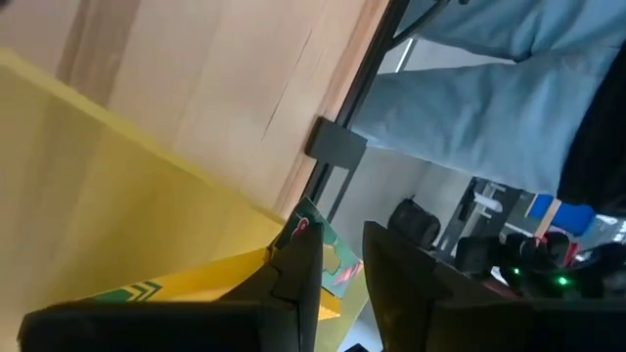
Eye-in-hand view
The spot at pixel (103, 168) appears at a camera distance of 10 centimeters.
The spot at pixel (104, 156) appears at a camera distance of 10 centimeters.
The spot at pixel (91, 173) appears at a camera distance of 10 centimeters.
